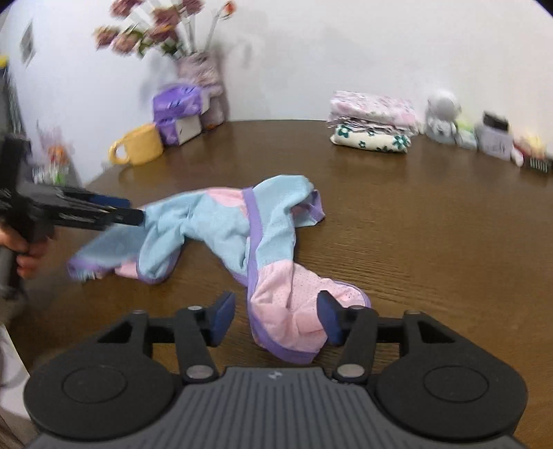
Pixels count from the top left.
Question: Need depth of the yellow mug at [138, 149] from the camera. [centimeters] Digits only.
Answer: 54.5

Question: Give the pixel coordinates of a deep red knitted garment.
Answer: Not found

Question: Give a pixel on any garment, and its distance along the optical axis in centimeters.
Answer: [242, 235], 26.1cm

